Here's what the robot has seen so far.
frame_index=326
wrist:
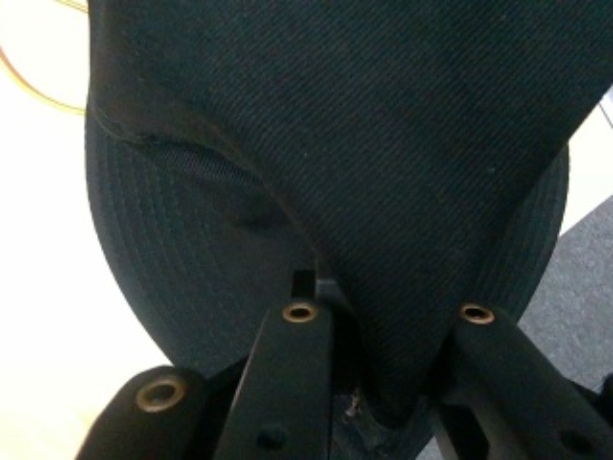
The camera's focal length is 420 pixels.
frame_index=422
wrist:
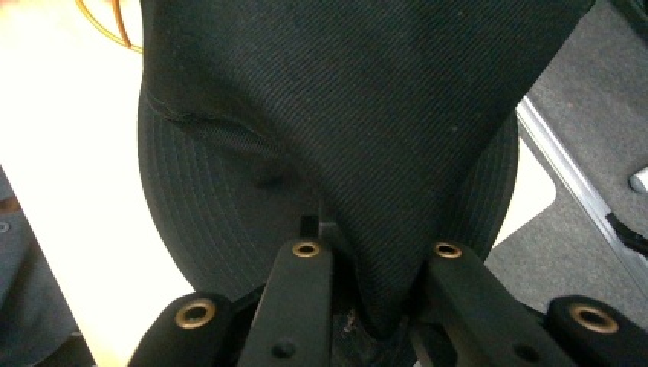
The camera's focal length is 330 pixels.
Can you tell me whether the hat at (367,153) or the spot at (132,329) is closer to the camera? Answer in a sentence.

Depth-wise, of the hat at (367,153) and the spot at (132,329), the nearer is the hat at (367,153).

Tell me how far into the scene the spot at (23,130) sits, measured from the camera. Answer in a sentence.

Along the camera's viewing axis, the spot at (23,130) is 39.8cm out.

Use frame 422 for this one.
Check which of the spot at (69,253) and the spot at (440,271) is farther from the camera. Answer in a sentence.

Depth comparison of the spot at (69,253) and the spot at (440,271): the farther is the spot at (69,253).

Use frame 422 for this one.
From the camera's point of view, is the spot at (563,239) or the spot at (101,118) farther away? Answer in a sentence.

When the spot at (101,118) and the spot at (563,239) are compared by camera distance, the farther is the spot at (563,239).

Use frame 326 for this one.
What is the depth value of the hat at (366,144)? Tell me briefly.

From the lens, the hat at (366,144) is about 7.2cm away.

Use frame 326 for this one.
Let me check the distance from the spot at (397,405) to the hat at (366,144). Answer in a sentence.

The estimated distance from the hat at (366,144) to the spot at (397,405) is 5.2cm.

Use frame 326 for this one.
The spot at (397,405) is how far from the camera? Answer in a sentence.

Along the camera's viewing axis, the spot at (397,405) is 8.3cm out.

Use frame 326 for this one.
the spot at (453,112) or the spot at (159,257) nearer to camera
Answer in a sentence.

The nearer to the camera, of the spot at (453,112) and the spot at (159,257), is the spot at (453,112).

